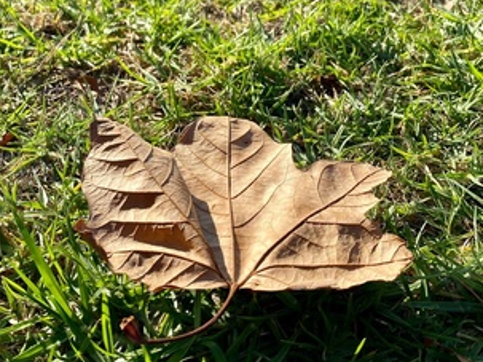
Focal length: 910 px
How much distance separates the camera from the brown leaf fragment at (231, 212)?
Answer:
496 mm
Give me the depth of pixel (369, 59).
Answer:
644 mm
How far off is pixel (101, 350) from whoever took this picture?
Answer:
480 mm
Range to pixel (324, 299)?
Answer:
496 mm
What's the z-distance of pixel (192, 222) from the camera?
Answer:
490 mm
